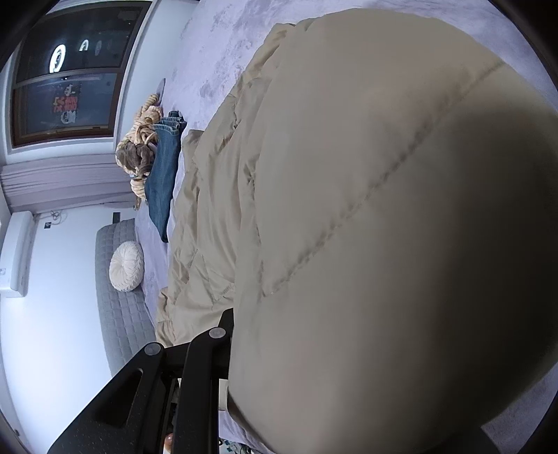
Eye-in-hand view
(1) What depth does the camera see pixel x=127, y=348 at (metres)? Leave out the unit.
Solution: 1.029
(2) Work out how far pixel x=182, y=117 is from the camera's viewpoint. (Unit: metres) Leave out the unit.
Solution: 0.535
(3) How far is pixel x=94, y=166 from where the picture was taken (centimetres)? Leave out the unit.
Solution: 138.5
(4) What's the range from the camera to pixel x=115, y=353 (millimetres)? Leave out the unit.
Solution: 974
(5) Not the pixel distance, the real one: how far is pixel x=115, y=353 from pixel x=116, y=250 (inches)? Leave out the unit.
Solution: 29.1
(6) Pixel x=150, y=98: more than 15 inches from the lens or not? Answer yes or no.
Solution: Yes.
